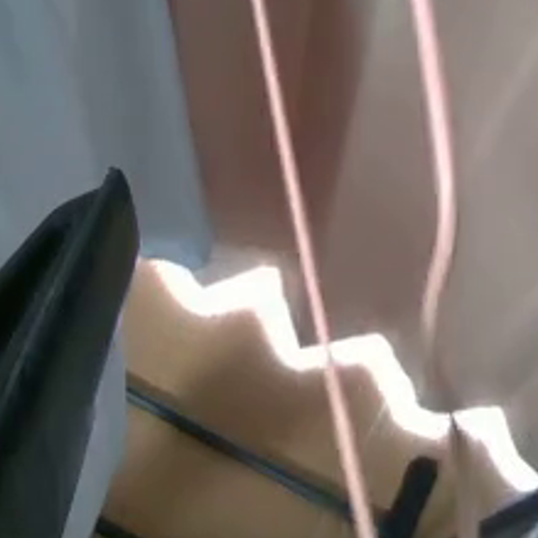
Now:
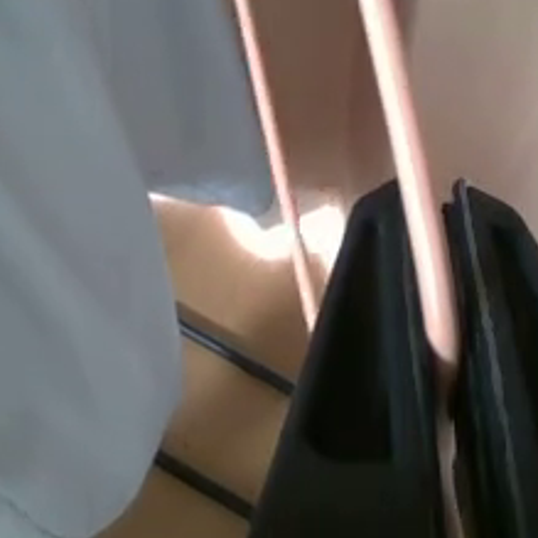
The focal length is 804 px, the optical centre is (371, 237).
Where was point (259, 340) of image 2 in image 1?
[194, 398]
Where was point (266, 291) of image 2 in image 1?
[206, 350]
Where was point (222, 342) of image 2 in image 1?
[158, 402]
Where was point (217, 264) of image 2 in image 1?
[155, 323]
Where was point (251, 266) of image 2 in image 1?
[189, 325]
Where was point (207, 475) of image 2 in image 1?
[142, 537]
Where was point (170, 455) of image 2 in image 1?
[104, 518]
